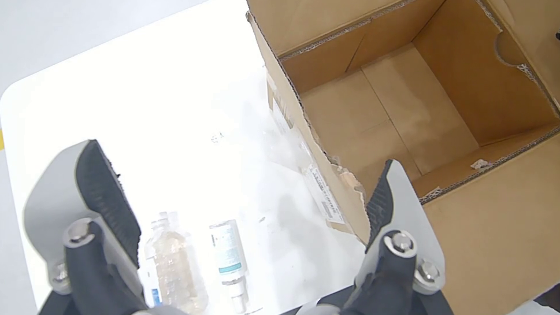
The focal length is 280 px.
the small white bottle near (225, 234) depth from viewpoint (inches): 17.3
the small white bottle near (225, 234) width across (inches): 1.7
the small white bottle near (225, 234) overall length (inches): 5.7
